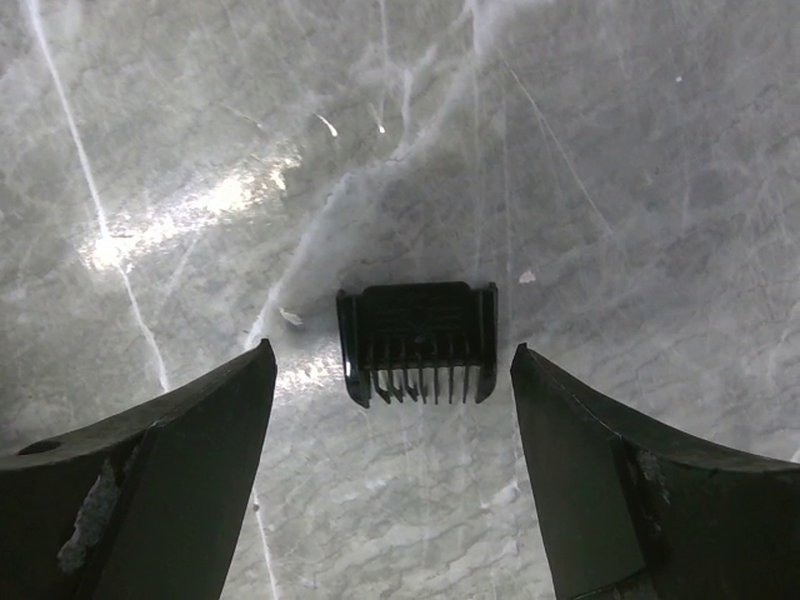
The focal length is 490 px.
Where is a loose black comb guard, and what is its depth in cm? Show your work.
Pixel: (419, 338)
Edges: (342, 347), (497, 340)
Apparent span = sqrt((497 - 342)^2 + (347 - 340)^2) = 155 px
Actual span: about 4.8 cm
Distance from the camera = focal length * actual span / apparent span = 490 * 4.8 / 155 = 15.2 cm
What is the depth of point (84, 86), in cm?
13.7
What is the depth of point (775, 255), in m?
0.153
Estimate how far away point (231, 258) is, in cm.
15.4
